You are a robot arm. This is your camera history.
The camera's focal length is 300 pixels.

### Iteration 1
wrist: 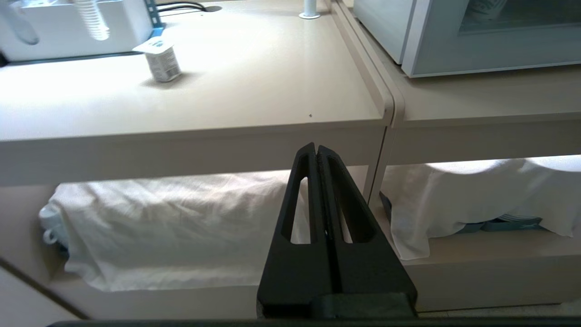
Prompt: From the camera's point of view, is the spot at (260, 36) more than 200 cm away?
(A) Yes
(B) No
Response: B

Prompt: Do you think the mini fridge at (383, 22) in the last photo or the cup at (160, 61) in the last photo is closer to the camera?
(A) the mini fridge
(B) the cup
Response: B

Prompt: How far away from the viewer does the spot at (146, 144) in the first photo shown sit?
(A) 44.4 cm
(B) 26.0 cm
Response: A


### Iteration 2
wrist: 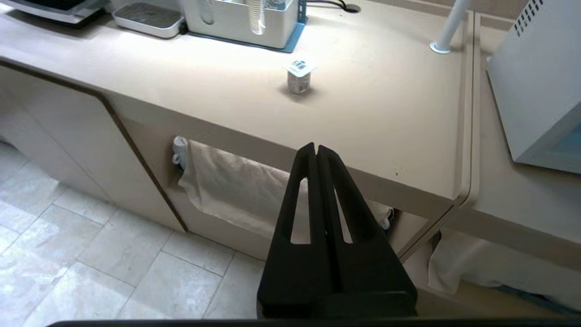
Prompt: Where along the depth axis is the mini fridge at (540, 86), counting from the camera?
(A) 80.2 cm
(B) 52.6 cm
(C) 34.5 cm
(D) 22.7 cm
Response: B

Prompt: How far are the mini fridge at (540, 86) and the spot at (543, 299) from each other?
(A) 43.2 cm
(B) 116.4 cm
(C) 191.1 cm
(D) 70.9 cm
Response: D

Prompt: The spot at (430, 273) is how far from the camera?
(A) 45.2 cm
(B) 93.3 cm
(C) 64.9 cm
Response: B

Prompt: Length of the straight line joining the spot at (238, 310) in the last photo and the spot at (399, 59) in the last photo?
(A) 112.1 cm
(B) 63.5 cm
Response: A

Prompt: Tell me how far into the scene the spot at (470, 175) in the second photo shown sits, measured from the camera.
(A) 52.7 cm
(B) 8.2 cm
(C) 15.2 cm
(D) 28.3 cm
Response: A


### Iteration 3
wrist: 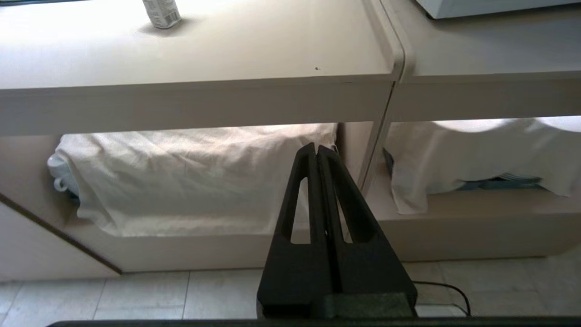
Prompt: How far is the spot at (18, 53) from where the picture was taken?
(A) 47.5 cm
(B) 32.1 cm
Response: A

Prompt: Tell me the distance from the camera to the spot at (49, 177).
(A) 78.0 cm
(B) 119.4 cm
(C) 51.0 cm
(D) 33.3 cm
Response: A

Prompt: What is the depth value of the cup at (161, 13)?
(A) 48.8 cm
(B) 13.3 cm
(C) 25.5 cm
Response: A


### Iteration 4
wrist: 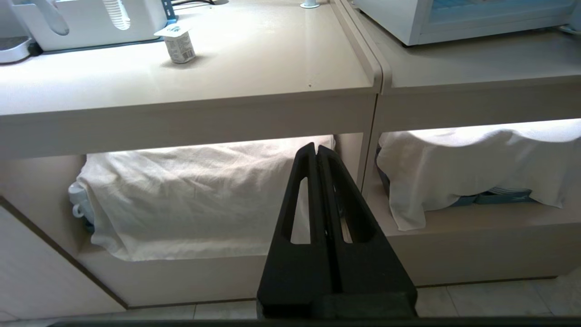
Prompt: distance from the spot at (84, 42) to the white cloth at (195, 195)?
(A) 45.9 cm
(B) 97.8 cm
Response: A

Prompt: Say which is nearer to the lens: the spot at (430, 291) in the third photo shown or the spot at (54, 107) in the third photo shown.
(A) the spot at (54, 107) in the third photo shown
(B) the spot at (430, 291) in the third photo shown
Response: A

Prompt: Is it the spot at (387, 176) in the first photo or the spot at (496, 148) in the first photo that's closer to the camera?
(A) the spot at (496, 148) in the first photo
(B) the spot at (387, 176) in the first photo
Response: A

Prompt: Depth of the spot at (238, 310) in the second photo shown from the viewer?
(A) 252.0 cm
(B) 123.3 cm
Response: B

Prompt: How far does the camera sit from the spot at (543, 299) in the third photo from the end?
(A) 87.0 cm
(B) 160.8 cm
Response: A

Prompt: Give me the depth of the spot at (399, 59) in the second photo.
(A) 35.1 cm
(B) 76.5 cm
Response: B

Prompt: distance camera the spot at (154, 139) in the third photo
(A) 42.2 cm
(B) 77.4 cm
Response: B

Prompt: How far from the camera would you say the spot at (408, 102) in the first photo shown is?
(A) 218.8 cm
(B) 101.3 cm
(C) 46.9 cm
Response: C

